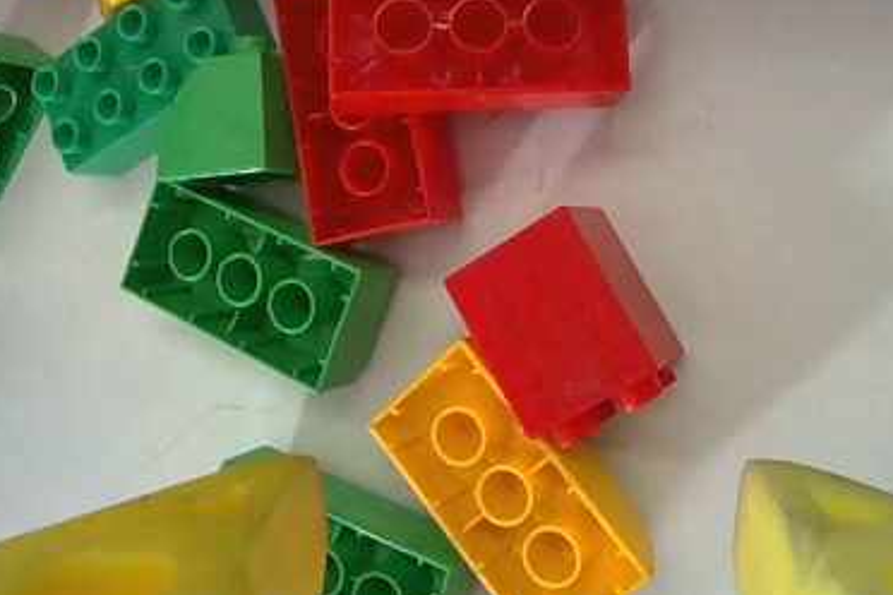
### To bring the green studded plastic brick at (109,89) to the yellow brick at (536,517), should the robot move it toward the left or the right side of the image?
right

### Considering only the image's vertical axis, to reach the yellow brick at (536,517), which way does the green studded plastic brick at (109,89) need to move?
down

